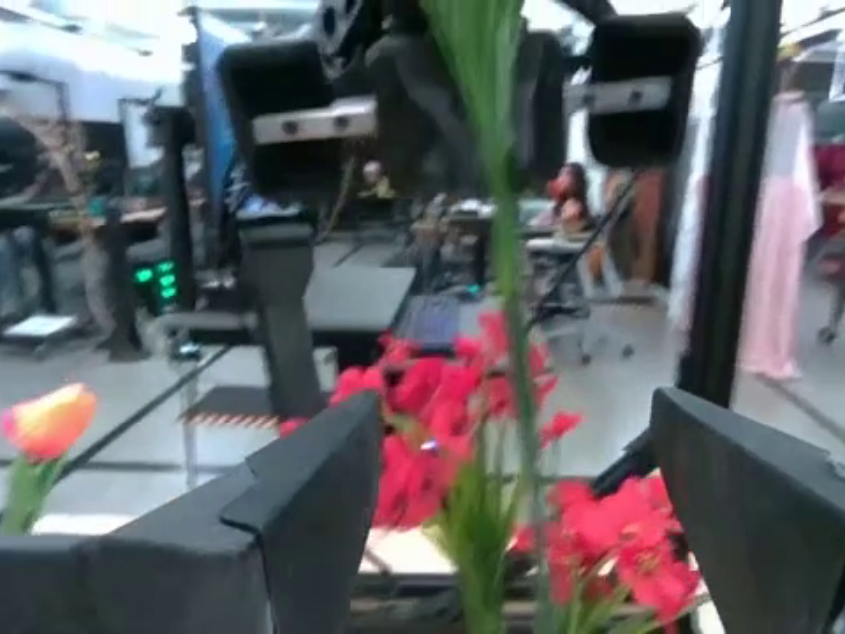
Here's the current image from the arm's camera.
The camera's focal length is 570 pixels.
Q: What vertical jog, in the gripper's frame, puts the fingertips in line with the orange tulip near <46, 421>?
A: down 10.6 cm
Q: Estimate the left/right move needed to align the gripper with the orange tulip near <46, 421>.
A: left 24.9 cm
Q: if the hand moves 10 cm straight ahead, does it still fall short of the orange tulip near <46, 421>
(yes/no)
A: yes
